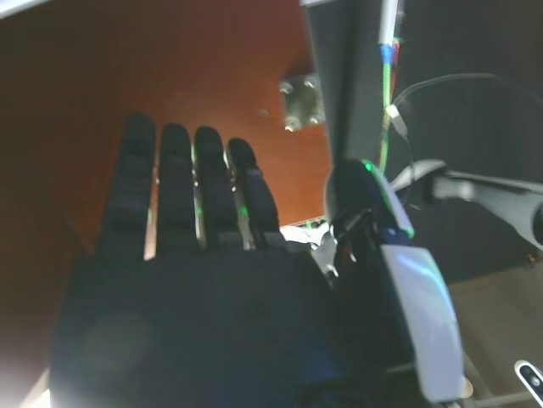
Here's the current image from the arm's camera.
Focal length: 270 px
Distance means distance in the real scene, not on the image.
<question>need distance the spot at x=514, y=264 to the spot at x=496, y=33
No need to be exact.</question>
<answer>897 millimeters</answer>
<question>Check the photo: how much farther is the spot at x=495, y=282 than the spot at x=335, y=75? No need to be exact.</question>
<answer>1578 millimeters</answer>
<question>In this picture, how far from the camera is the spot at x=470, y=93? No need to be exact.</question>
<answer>790 millimeters</answer>
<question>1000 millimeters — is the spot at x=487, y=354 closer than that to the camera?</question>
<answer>no</answer>
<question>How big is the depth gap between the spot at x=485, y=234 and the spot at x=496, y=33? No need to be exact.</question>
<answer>296 millimeters</answer>
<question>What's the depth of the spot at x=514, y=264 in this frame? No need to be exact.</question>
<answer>1093 millimeters</answer>
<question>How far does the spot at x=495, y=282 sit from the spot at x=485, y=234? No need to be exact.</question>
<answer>1794 millimeters</answer>
